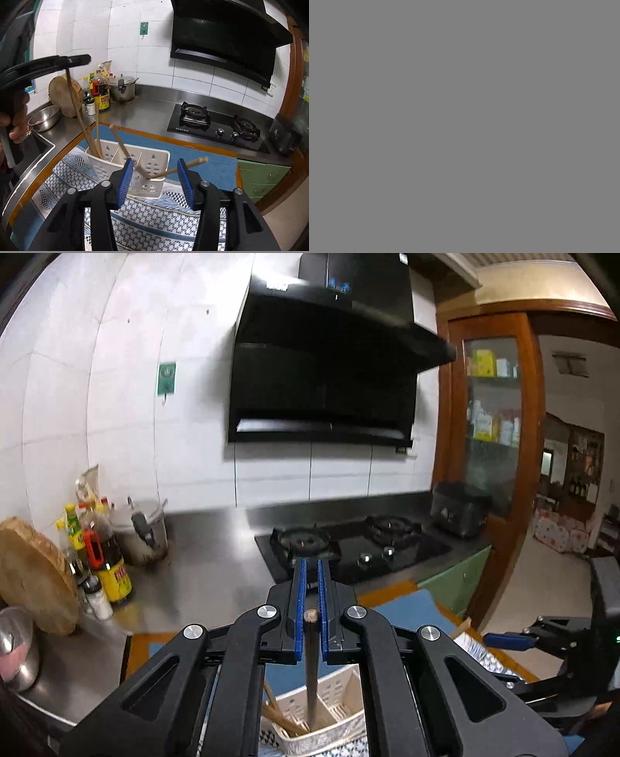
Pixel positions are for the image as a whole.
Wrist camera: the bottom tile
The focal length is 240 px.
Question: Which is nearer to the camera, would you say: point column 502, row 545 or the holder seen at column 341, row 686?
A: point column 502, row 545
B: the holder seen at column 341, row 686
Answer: B: the holder seen at column 341, row 686

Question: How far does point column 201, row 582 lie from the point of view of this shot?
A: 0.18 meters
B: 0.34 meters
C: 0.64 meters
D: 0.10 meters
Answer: C: 0.64 meters

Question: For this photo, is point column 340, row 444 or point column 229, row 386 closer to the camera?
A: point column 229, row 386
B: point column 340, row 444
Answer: A: point column 229, row 386

